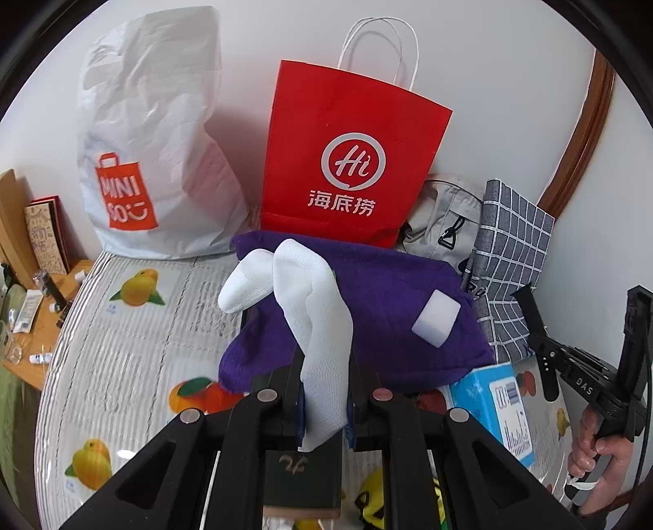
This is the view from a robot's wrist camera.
- checking depth order, the white sock at column 314, row 326 or pixel column 254, row 421 nearer the camera?
- Looks like pixel column 254, row 421.
- Tell me how far into the scene pixel column 486, row 237 sits, measured from the camera. Report lengths in cm. A rough figure will do.
- I'd say 33 cm.
- Please verify whether the lens is less than 71 cm from pixel column 351, row 238. True or false?
- True
- How far from the camera would you say pixel column 369, row 206 is (cm)? A rough figure will do.
- Its depth is about 35 cm.
- Which is farther out, pixel column 481, row 365 or pixel column 511, row 239?
- Pixel column 511, row 239, by depth.
- How far off is pixel column 460, row 316 from whoever took this picture (cm)? A rough figure will do.
- Somewhere near 35 cm.
